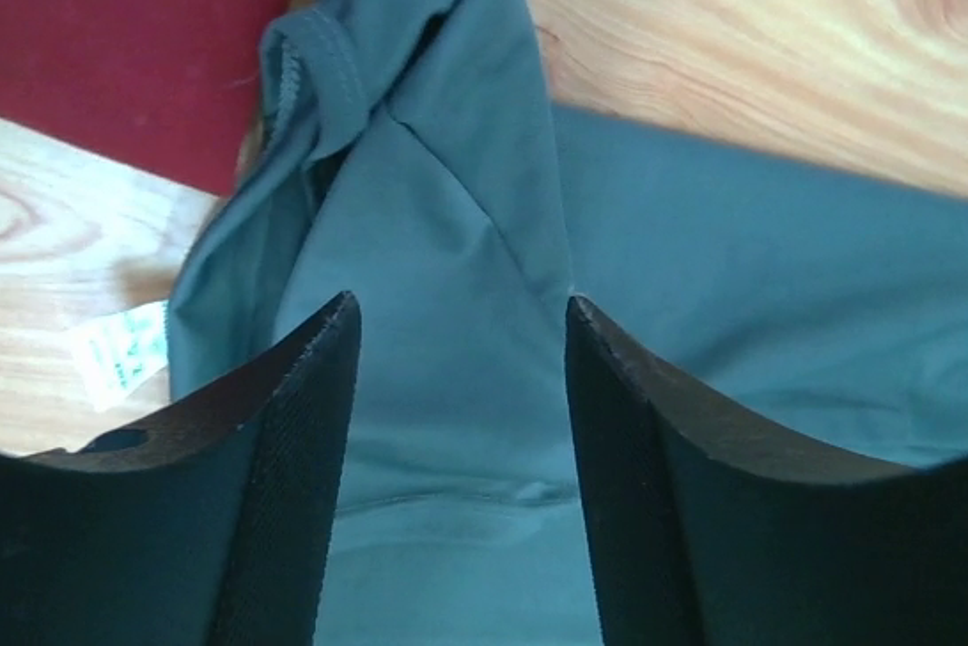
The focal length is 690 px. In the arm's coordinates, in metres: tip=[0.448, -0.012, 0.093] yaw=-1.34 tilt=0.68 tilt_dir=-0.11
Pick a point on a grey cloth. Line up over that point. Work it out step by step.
Grey cloth: pixel (424, 183)
Spot straight below the gripper: (408, 248)
Error right in the picture ~ 0.005 m
Error up in the picture ~ 0.019 m
Picture right, in the arm's axes = (cos(yaw), sin(yaw)) = (cos(-1.34), sin(-1.34)) = (0.229, -0.973)
Picture up, in the arm's axes = (-sin(yaw), cos(yaw)) = (0.973, 0.229)
Move = error right * picture right + error up * picture up = 0.005 * (0.229, -0.973) + 0.019 * (0.973, 0.229) = (0.020, -0.001) m
Goal = tip + move = (0.448, -0.012) + (0.020, -0.001) = (0.468, -0.013) m
Distance to move = sqrt(0.020**2 + (-0.001)**2) = 0.02002 m
Lined up already (within 0.02 m)? 0.02002 >= 0.02, so no
